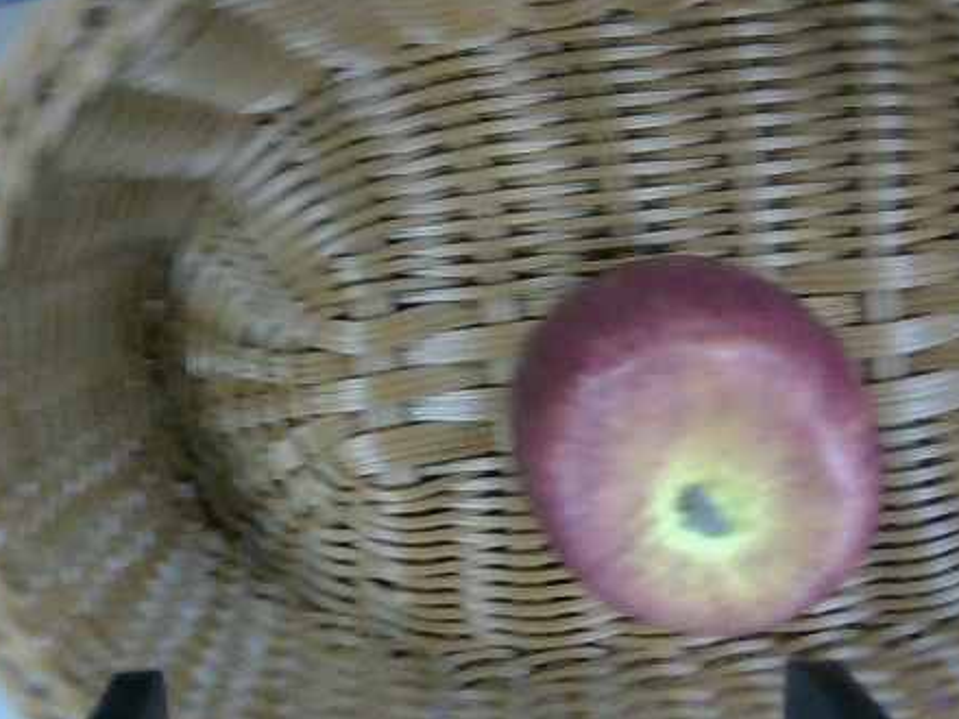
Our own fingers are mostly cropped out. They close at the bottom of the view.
> Distance between end-effector fingertips and the red apple at (692, 419)? [centimeters] Roughly is fine.
7 cm
